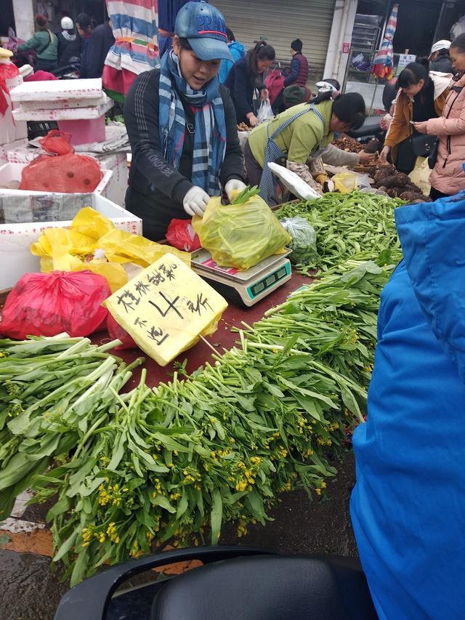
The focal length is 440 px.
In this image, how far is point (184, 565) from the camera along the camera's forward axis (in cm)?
220

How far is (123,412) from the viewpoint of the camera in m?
1.41

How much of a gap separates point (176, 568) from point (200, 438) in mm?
1257

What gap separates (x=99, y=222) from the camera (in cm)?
222

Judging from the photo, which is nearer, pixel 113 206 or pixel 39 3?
pixel 113 206

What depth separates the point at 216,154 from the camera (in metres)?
2.81

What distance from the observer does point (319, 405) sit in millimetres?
1512

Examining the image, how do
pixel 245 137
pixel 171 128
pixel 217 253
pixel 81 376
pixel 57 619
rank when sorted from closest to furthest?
pixel 57 619, pixel 81 376, pixel 217 253, pixel 171 128, pixel 245 137

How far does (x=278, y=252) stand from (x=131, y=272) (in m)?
0.76

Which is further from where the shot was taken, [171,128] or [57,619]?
[171,128]

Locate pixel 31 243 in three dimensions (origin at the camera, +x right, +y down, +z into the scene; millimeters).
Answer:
(-1003, -334, 2193)

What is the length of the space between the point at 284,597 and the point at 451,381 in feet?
2.13

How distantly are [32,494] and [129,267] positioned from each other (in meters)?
1.35

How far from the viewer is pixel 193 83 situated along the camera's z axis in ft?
8.14

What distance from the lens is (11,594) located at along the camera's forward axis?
2018 mm

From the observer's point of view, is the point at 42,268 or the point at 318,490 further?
the point at 42,268

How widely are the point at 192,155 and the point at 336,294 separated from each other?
4.54ft

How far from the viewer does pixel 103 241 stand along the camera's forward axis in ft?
6.63

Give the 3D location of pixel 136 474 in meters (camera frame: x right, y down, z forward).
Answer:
(-0.27, 0.47, 1.26)

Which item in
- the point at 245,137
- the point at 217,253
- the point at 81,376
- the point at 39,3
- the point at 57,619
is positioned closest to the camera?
the point at 57,619

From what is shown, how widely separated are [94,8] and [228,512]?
15.7m

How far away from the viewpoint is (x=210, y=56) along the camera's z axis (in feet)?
7.36

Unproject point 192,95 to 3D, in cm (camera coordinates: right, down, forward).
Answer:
(-23, -122, 251)
